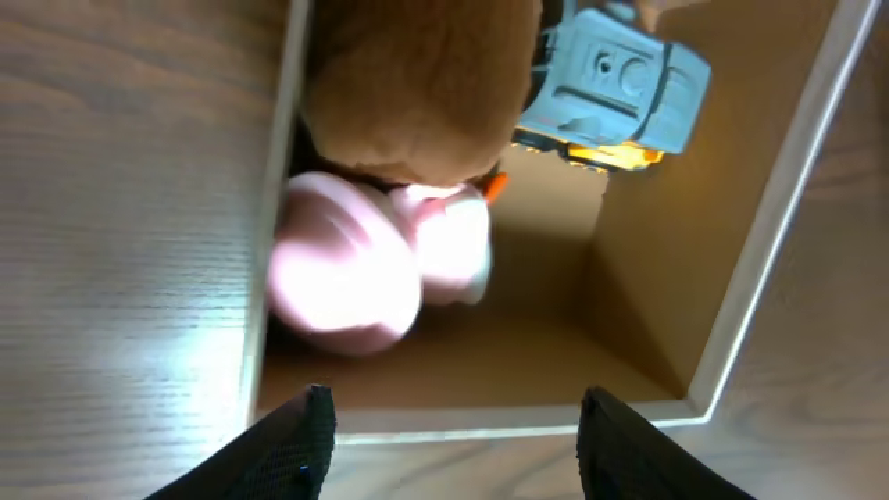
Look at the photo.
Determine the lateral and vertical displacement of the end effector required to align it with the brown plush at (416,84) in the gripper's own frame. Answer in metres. Left 0.008 m and up 0.058 m.
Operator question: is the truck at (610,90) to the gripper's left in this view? No.
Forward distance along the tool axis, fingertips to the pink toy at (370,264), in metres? 0.057 m.
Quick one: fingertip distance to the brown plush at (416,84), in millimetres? 88 mm.
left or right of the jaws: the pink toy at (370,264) Left.
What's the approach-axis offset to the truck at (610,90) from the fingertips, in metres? 0.104 m.
